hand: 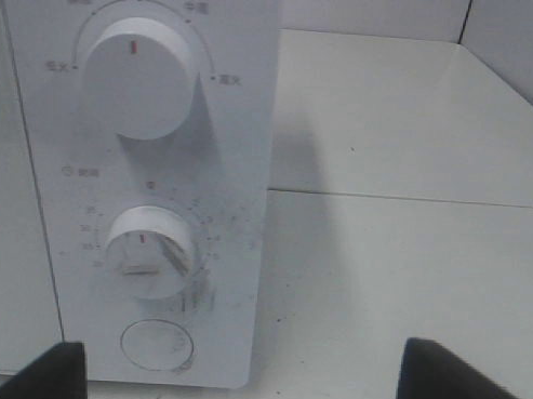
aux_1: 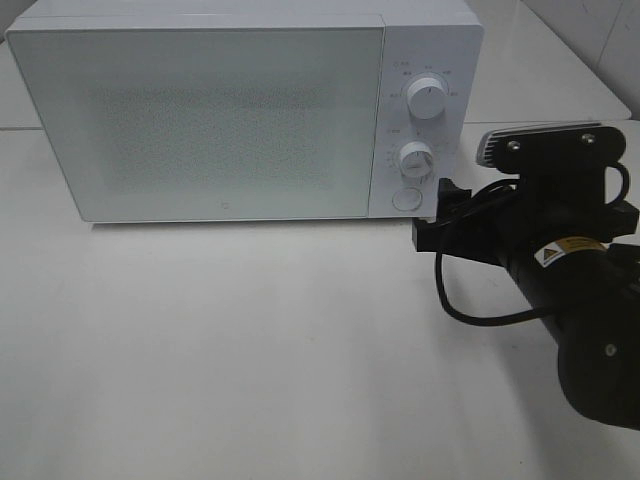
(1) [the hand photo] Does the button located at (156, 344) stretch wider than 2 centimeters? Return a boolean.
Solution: True
